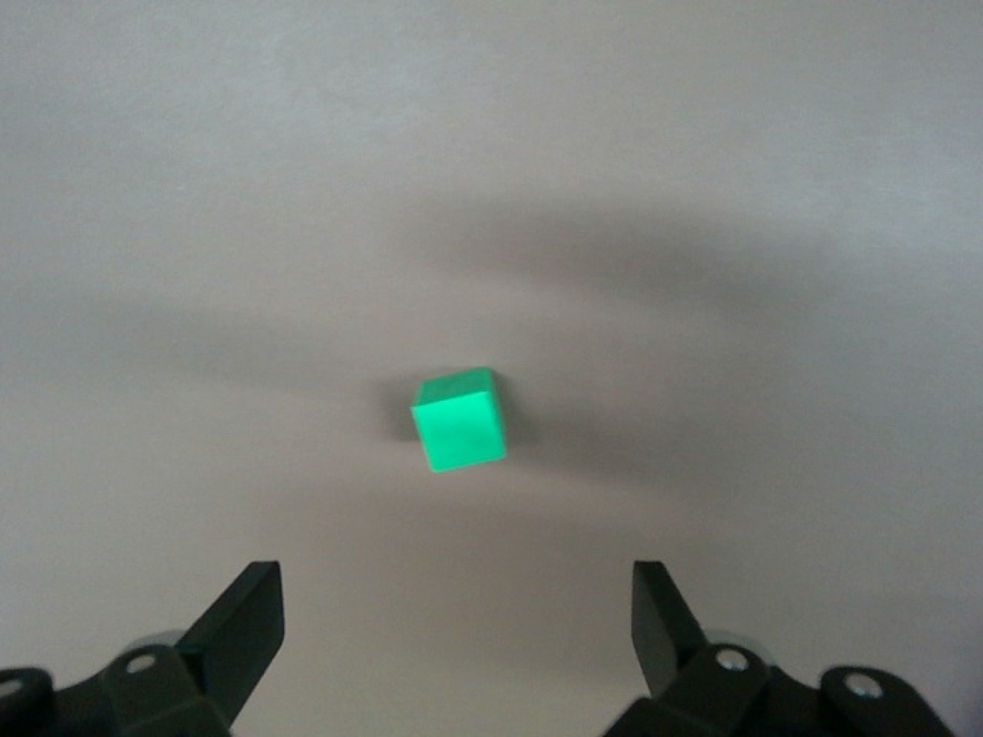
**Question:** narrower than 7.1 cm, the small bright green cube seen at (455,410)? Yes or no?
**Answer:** yes

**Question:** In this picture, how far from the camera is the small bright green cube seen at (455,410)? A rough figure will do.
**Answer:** Maybe 25 cm.

